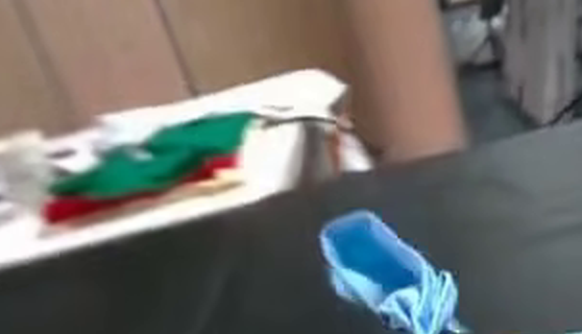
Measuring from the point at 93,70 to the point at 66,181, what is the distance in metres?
1.244

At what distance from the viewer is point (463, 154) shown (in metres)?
0.585

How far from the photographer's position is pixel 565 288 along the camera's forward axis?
36.1 cm

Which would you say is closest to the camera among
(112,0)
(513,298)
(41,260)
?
(513,298)

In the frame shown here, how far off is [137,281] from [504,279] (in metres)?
0.324

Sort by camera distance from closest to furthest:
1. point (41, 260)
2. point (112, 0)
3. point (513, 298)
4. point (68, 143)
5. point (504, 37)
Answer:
point (513, 298)
point (41, 260)
point (68, 143)
point (112, 0)
point (504, 37)

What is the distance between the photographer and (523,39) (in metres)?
2.772

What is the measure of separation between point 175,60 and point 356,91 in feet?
1.768

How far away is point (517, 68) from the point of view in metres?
2.969

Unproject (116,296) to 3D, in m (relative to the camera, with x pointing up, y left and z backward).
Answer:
(-0.110, 0.144, -0.558)

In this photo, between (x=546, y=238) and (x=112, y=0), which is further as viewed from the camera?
(x=112, y=0)

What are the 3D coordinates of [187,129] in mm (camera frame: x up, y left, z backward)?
(47, 127, -838)

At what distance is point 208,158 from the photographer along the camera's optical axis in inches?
28.18

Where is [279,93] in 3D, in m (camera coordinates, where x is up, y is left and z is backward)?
(0.121, 0.014, -1.061)

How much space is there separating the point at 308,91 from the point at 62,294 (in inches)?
23.03

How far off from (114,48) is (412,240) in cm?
152.7

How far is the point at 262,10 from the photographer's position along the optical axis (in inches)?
70.82

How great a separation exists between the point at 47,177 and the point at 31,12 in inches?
50.07

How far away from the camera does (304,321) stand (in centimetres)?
42.8

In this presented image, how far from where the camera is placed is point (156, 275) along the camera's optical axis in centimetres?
57.1

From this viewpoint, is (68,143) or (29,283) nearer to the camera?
(29,283)

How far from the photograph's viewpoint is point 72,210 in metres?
0.737

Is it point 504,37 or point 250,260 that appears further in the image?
point 504,37
